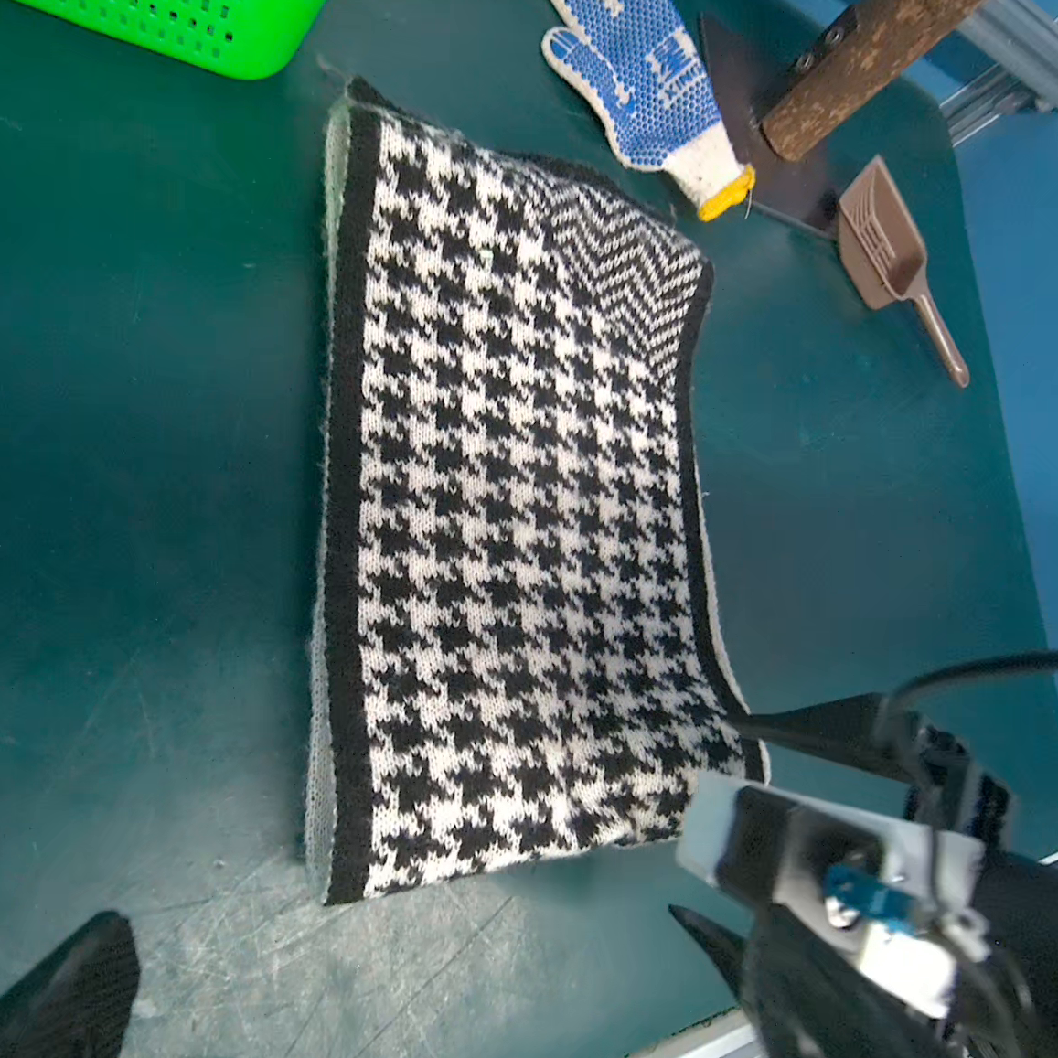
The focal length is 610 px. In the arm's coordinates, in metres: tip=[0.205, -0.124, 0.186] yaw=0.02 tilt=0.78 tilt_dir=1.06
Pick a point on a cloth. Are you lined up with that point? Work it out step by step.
Cloth: at (526, 692)
Where the gripper would land if it went straight down: (246, 768)
Offset right in the image ≈ 0.120 m
Offset up in the image ≈ 0.028 m
Image right, in the arm's axes = (cos(yaw), sin(yaw)) = (cos(0.02), sin(0.02)) = (1.000, 0.020)
Image up, in the arm's axes = (-sin(yaw), cos(yaw)) = (-0.020, 1.000)
Move = offset right × image right + offset up × image up = 0.120 × (1.000, 0.020) + 0.028 × (-0.020, 1.000) = (0.119, 0.030) m
New position = tip + move = (0.205, -0.124) + (0.119, 0.030) = (0.324, -0.094) m
Distance to move = √(0.119² + 0.030²) = 0.123 m
Lined up (within 0.02 m)? 0.123 ≥ 0.02, so no
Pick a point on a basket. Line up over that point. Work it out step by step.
Basket: at (227, 22)
Where the gripper would land if it went straight down: (246, 768)
Offset right in the image ≈ -0.031 m
Offset up in the image ≈ 0.276 m
Image right, in the arm's axes = (cos(yaw), sin(yaw)) = (cos(0.02), sin(0.02)) = (1.000, 0.020)
Image up, in the arm's axes = (-sin(yaw), cos(yaw)) = (-0.020, 1.000)
Move = offset right × image right + offset up × image up = -0.031 × (1.000, 0.020) + 0.276 × (-0.020, 1.000) = (-0.037, 0.275) m
New position = tip + move = (0.205, -0.124) + (-0.037, 0.275) = (0.168, 0.151) m
Distance to move = √((-0.037)² + 0.275²) = 0.277 m
Lined up to begin with (within 0.02 m)? 0.277 ≥ 0.02, so no
